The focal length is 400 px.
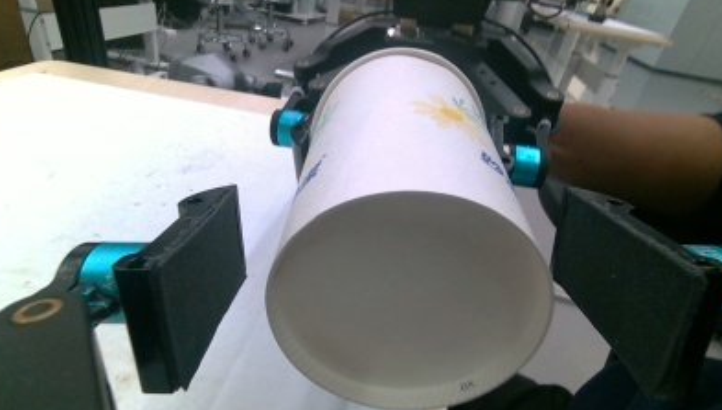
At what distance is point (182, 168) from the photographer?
362 millimetres

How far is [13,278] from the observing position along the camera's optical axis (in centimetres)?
23.2

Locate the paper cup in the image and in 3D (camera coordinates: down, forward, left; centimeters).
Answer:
(405, 260), at (1.1, 8.1, -0.9)

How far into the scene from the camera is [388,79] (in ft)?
0.415

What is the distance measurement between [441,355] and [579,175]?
0.933 ft

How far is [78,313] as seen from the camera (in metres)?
0.061

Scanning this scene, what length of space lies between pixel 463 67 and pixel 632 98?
4.456 metres

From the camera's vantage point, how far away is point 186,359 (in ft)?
0.244

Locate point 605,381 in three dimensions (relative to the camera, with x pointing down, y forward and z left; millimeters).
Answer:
(135, 301, -186)

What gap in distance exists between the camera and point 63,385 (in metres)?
0.049

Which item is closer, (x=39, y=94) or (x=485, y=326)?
(x=485, y=326)

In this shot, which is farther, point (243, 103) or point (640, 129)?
point (243, 103)

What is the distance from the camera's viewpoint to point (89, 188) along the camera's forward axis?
0.315 m

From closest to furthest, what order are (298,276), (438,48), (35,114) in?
(298,276), (438,48), (35,114)

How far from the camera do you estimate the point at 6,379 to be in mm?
50

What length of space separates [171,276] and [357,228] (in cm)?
3.4

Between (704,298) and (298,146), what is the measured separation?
13.4 centimetres

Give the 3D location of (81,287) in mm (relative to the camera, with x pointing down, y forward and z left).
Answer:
(15, 73, 51)
